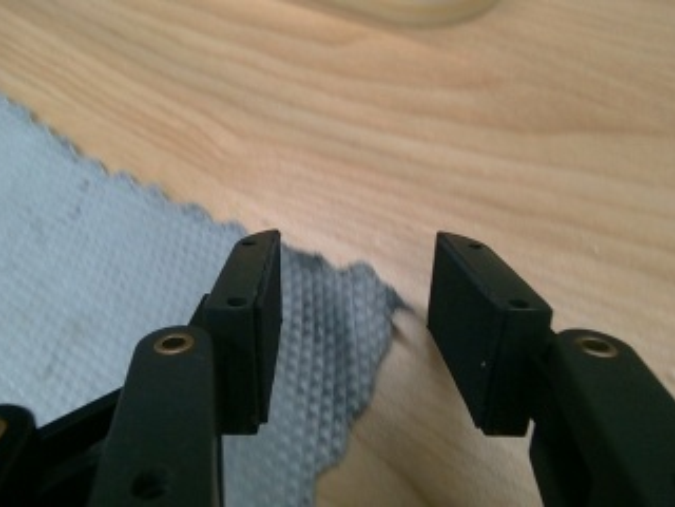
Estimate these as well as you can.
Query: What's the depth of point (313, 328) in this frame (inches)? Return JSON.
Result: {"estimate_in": 4.4}
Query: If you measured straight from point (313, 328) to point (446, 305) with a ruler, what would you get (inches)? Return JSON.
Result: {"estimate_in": 1.4}
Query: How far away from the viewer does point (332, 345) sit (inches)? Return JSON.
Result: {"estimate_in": 4.4}
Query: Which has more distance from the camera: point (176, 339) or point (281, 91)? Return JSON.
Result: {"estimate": "point (281, 91)"}
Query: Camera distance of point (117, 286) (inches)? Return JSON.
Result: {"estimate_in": 4.8}
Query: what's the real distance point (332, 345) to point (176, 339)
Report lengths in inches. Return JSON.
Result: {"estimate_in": 1.9}
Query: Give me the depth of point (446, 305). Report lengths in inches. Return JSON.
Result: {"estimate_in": 3.6}
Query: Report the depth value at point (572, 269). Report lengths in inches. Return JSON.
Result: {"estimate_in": 4.7}
